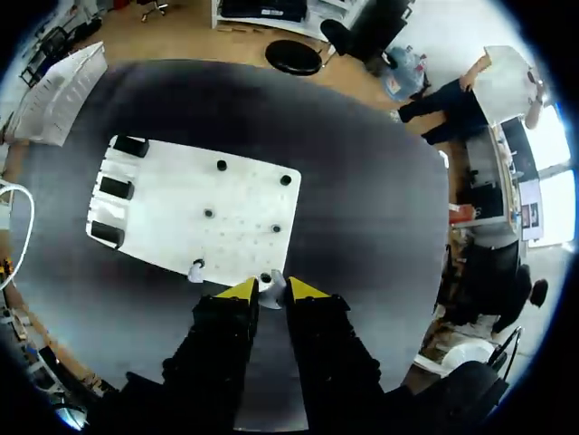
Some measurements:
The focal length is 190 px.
Query: Does pixel (171, 251) lie farther from the camera than pixel (385, 333)?
Result: No
Query: Checking: how far is pixel (261, 318) from my camera right now?
Result: 0.220 metres
Query: how far away is pixel (147, 204) from pixel (171, 251)
Result: 0.068 metres
Query: What depth would a depth sensor at the camera report for pixel (282, 173)?
Result: 0.239 metres
Query: how far between pixel (282, 173) and pixel (385, 333)
Result: 0.323 metres
Query: Length of the straight line joining pixel (251, 81) and pixel (261, 318)?
Result: 0.352 metres
Query: Which has more distance from the camera: pixel (300, 69) or pixel (251, 81)?
Result: Pixel (300, 69)
